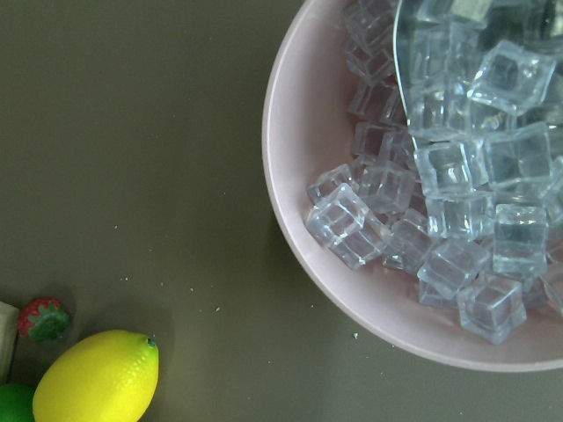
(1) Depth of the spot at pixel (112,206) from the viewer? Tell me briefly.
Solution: Roughly 30.7 cm from the viewpoint.
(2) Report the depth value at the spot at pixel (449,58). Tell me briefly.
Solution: It's 18.1 cm away.
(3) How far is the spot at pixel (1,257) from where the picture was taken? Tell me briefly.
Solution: Somewhere near 32.4 cm.
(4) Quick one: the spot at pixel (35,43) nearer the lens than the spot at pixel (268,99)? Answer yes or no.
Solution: No.
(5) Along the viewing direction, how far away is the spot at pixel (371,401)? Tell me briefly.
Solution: Looks like 28.2 cm.
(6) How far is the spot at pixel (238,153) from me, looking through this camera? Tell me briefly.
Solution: It's roughly 28.9 cm from the lens.
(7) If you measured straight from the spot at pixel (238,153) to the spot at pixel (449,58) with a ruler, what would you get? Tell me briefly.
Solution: Roughly 15.4 cm.
